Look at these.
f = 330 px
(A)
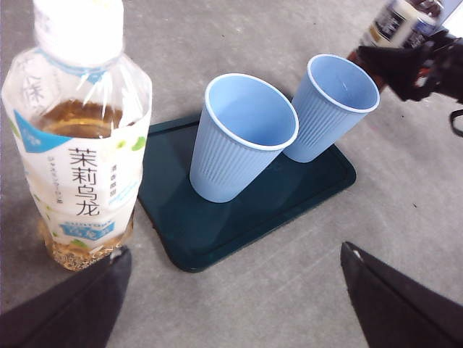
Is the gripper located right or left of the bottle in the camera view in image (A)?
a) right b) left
a) right

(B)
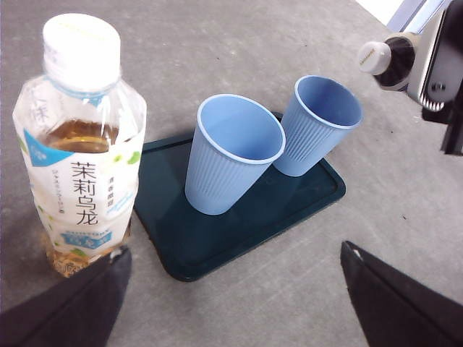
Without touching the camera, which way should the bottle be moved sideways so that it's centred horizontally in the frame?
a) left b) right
b) right

